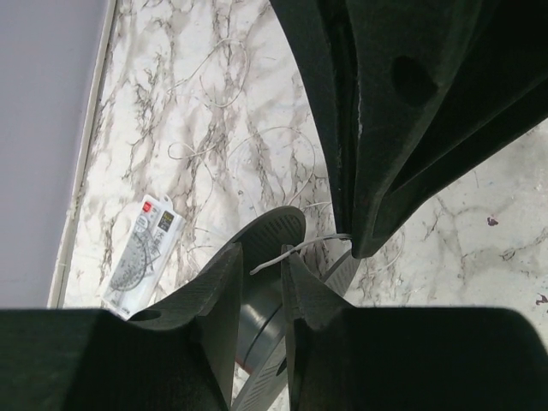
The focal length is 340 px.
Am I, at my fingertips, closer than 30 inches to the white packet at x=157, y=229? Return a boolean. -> true
